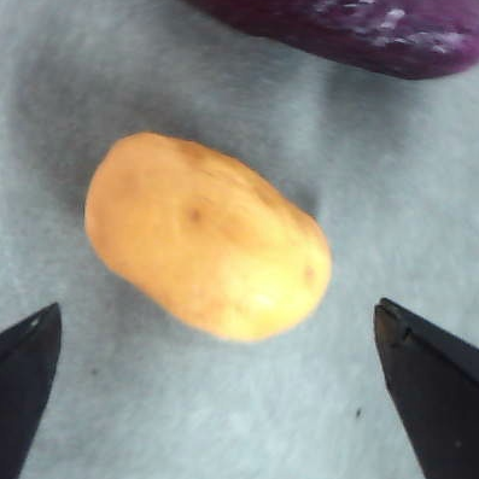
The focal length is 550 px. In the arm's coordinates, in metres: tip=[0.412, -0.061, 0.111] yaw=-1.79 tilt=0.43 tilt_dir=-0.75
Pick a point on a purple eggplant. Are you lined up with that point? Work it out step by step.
Purple eggplant: at (408, 21)
Where the gripper would land: (187, 292)
Gap right in the picture ≈ 0.088 m
Gap up in the picture ≈ 0.100 m
Picture right, in the arm's axes = (cos(yaw), sin(yaw)) = (cos(-1.79), sin(-1.79)) = (-0.217, -0.976)
Picture up, in the arm's axes = (-sin(yaw), cos(yaw)) = (0.976, -0.217)
Move = gap right × picture right + gap up × picture up = 0.088 × (-0.217, -0.976) + 0.100 × (0.976, -0.217) = (0.079, -0.108) m
Target = tip + move = (0.412, -0.061) + (0.079, -0.108) = (0.491, -0.169) m
Length of the move = √(0.079² + (-0.108)²) = 0.134 m
Lined up (within 0.02 m)? 0.134 ≥ 0.02, so no
